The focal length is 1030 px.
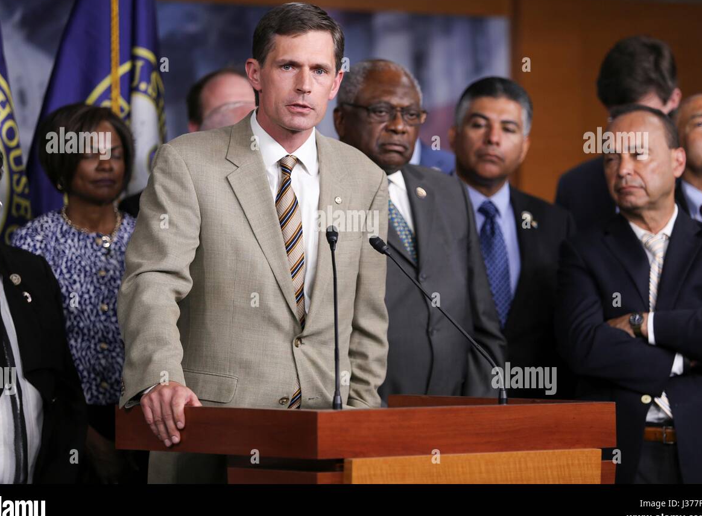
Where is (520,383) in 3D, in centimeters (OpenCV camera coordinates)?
(63, 46, 380)

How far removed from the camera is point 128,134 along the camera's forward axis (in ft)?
12.9

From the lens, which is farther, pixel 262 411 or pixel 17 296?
pixel 17 296

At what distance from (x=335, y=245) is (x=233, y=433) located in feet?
1.96

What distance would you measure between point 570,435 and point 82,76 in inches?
116

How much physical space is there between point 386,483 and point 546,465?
417 millimetres

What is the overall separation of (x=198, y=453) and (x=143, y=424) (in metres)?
0.35

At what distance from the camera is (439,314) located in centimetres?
360

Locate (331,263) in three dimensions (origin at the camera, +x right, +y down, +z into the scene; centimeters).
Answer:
(-5, 1, 268)

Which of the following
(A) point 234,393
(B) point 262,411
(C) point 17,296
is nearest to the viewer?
(B) point 262,411

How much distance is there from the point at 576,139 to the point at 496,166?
11.8 feet

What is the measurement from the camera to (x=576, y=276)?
146 inches

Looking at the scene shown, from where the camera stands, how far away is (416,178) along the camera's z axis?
377 centimetres

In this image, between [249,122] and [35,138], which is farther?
[35,138]

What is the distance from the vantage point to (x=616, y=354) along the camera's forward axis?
11.4 ft

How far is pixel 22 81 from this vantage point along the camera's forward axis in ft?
21.2

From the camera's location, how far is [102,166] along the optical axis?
3.80 m

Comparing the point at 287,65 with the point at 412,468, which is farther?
the point at 287,65

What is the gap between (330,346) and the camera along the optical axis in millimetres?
2693

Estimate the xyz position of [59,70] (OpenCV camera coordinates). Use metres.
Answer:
(-1.26, -0.81, 4.44)

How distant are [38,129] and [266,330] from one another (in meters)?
1.99

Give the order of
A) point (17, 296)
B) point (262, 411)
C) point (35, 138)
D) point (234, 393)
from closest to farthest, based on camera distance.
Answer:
point (262, 411) → point (234, 393) → point (17, 296) → point (35, 138)

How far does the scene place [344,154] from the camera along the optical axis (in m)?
2.90
